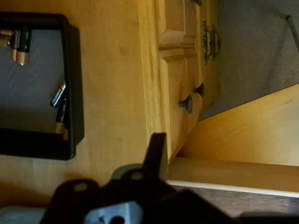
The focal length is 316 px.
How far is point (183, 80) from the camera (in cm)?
53.9
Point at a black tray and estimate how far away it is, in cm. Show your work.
Pixel: (73, 74)
Endpoints: (8, 12), (11, 155)
Span in pixels = sqrt((11 - 8)^2 + (155 - 12)^2) = 143 px
Real span ≈ 17.1 cm
Distance = focal length * real span / span in pixels = 316 * 17.1 / 143 = 37.8 cm
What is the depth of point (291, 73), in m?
1.092
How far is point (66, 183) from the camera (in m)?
0.110
